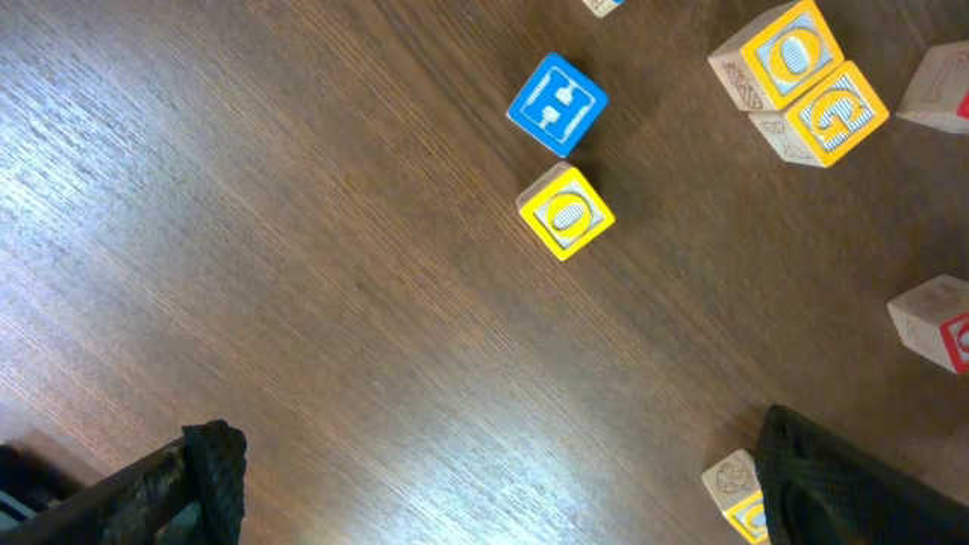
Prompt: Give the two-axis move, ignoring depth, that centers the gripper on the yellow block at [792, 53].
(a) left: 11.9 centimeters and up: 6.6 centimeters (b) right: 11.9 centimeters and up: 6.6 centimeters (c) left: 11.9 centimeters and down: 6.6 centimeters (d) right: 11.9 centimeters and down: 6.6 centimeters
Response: (b)

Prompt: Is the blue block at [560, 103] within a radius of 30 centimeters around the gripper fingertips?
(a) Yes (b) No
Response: (a)

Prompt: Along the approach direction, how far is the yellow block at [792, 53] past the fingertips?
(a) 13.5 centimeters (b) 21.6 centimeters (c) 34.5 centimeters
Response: (a)

